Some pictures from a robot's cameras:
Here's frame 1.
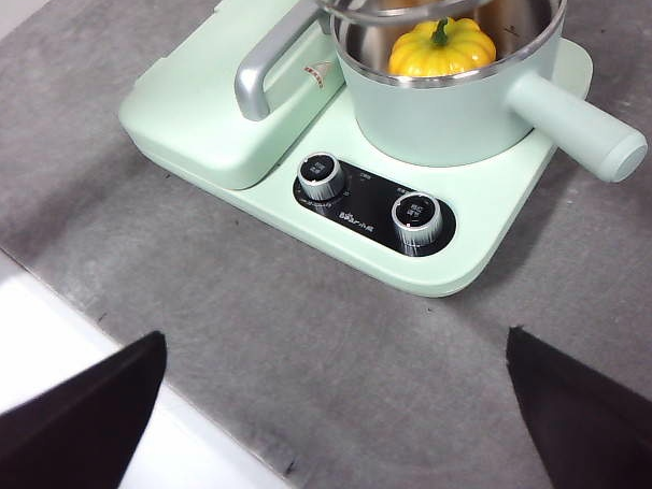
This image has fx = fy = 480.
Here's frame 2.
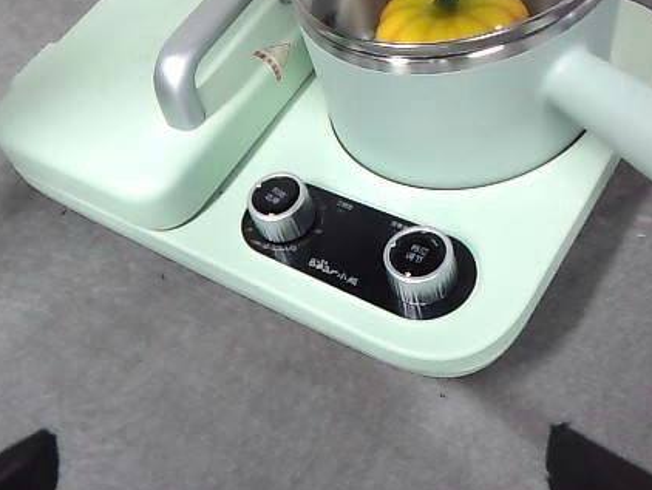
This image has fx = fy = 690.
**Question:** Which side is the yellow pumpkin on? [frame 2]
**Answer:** right

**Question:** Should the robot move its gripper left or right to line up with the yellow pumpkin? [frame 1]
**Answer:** right

